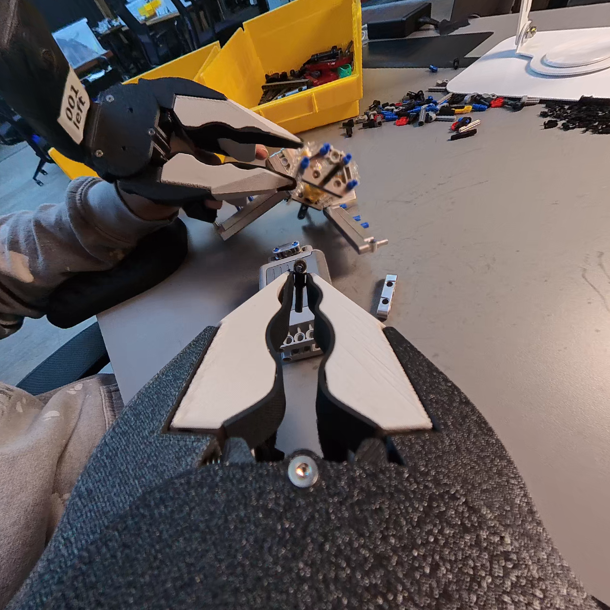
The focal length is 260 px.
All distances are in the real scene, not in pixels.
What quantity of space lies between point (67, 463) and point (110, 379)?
118mm

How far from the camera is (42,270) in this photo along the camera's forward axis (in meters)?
0.28

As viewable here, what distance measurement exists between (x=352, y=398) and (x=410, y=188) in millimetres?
257

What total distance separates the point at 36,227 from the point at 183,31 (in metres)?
4.60

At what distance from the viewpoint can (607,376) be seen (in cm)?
13.9

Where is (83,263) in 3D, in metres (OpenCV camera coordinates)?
(-0.255, -0.048, 0.299)

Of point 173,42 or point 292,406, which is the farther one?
point 173,42

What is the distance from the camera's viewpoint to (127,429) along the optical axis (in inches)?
2.47

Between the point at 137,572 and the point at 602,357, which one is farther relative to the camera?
the point at 602,357

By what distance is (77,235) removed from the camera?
0.28 meters

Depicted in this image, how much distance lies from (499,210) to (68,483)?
37.4cm

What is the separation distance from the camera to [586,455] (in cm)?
12.5

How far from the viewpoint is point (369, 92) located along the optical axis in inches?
16.30

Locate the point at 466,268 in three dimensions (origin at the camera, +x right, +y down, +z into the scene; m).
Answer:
(0.121, -0.027, 0.197)

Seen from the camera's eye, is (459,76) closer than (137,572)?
No

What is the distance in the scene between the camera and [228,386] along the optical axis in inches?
2.91

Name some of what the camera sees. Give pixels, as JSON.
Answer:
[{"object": "thin black pin", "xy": [299, 289]}]

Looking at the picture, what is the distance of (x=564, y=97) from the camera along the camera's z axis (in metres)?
0.27
